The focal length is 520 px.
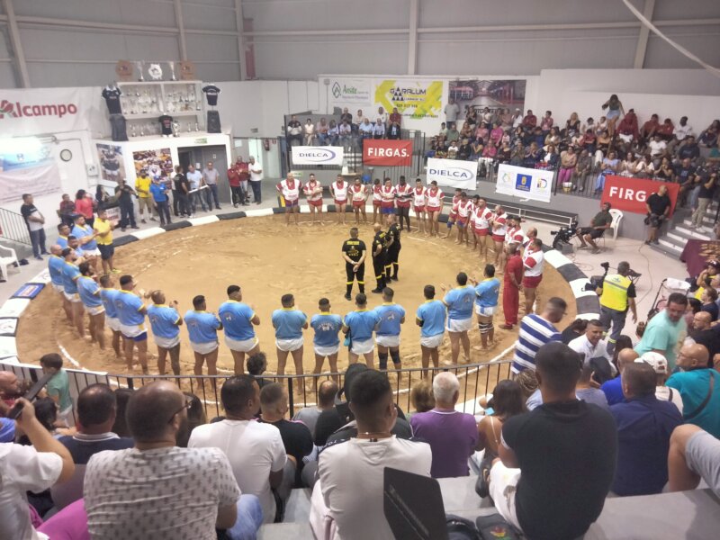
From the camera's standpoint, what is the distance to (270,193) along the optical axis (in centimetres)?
2116

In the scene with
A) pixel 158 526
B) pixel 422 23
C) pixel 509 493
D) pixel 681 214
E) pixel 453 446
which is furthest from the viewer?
pixel 422 23

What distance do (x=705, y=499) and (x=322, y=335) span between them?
561 centimetres

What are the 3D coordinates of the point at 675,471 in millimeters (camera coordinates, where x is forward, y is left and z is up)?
(3248, -1970, -1256)

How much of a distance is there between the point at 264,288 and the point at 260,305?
985 millimetres

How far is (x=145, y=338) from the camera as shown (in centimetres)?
883

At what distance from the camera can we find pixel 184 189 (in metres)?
17.6

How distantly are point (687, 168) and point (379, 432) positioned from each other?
15.3 metres

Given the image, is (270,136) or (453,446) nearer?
(453,446)

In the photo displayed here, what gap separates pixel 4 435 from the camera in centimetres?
394

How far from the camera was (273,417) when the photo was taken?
14.2ft

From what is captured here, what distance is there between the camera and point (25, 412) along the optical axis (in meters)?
2.76

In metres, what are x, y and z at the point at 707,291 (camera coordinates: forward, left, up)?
(7.59, -5.07, -0.31)

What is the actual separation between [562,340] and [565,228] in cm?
891

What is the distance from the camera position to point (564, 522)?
258 cm

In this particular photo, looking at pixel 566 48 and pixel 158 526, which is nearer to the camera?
pixel 158 526

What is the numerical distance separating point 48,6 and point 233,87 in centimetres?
835

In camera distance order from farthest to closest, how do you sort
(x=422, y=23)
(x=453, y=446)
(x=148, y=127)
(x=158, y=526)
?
(x=422, y=23) → (x=148, y=127) → (x=453, y=446) → (x=158, y=526)

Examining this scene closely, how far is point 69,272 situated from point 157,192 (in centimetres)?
753

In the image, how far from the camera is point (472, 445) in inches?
168

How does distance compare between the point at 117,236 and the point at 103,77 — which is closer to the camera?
the point at 117,236

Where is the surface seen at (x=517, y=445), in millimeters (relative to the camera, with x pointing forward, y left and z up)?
(2602, -790, -876)

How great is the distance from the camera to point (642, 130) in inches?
674
